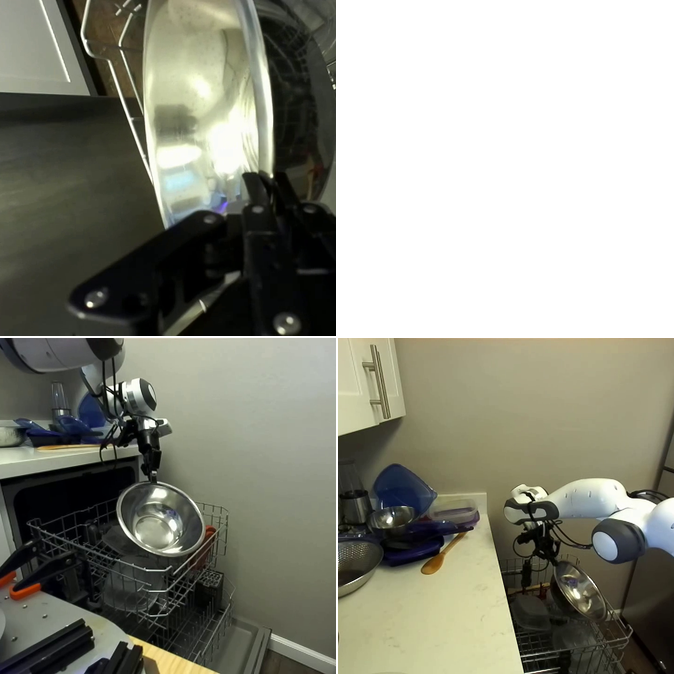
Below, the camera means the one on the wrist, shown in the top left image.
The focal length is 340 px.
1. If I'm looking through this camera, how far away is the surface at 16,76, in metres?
1.119 metres
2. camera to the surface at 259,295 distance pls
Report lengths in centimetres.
7.5 centimetres
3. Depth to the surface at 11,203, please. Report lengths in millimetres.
800 millimetres
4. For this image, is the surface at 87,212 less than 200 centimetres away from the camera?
yes
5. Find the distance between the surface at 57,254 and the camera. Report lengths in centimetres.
82.0 centimetres
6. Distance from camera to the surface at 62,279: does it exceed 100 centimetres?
no
